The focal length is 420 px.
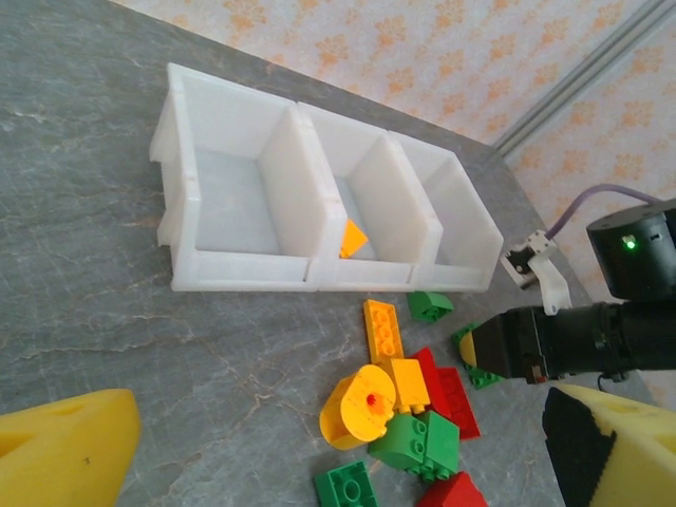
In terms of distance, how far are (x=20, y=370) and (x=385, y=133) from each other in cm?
38.8

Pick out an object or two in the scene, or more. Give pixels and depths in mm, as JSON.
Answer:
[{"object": "yellow round brick", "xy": [364, 404], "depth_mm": 308}]

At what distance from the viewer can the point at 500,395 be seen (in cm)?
44.6

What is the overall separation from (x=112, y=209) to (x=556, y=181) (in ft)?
2.71

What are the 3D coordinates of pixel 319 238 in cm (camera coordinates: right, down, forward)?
(-1.1, -1.3, 34.0)

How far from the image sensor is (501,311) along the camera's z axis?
542 mm

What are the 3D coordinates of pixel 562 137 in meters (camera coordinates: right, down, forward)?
(0.468, -0.238, 0.839)

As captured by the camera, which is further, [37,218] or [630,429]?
[37,218]

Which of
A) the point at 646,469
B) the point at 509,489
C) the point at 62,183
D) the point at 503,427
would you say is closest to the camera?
the point at 646,469

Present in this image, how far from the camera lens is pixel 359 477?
11.33 inches

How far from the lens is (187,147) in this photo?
293mm

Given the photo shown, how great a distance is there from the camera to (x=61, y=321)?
25.9 cm

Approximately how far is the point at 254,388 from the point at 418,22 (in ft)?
1.94

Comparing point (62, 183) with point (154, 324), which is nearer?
point (154, 324)

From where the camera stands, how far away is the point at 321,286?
0.35 m

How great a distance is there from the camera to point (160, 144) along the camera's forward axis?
34.9 cm

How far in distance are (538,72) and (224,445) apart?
2.758ft

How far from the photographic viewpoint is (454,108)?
80.7cm
